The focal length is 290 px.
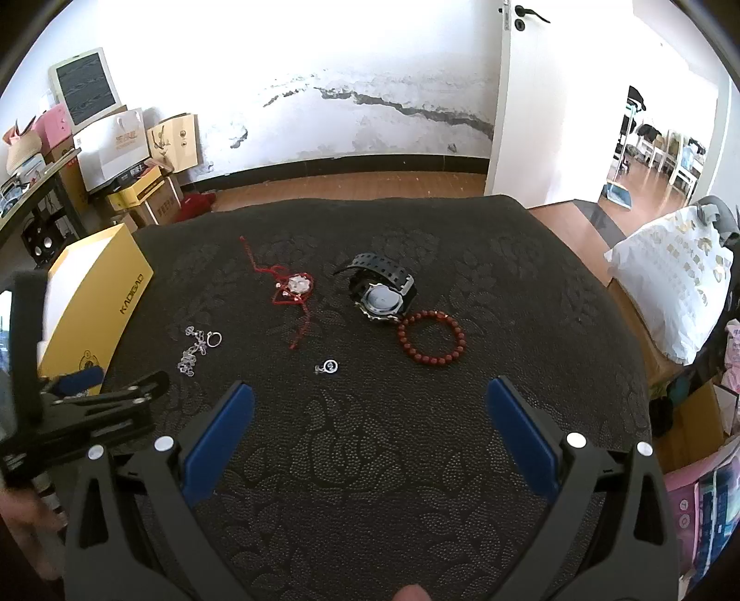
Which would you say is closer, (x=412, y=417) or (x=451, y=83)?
(x=412, y=417)

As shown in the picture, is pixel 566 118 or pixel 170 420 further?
pixel 566 118

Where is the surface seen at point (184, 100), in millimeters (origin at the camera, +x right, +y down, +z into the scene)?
(-1086, -1182, 1046)

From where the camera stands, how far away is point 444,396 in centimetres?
23.7

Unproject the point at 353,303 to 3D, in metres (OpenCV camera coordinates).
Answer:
(-0.020, 0.001, 0.311)

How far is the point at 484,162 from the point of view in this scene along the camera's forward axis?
142.5 centimetres

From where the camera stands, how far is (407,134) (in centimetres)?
134.5

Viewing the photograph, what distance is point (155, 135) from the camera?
1.064 metres

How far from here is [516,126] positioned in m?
0.844

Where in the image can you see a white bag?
(670, 287)

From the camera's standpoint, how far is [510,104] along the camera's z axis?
0.762 m

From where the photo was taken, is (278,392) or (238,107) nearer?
(278,392)

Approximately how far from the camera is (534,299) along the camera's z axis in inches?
11.89

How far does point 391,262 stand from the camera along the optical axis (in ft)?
0.853

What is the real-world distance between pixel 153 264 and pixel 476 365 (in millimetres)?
523

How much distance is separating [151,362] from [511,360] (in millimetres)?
411

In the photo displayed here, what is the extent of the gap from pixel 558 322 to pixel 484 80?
1481 mm

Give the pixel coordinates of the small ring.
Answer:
(331, 366)

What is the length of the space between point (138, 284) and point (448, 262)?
461 millimetres
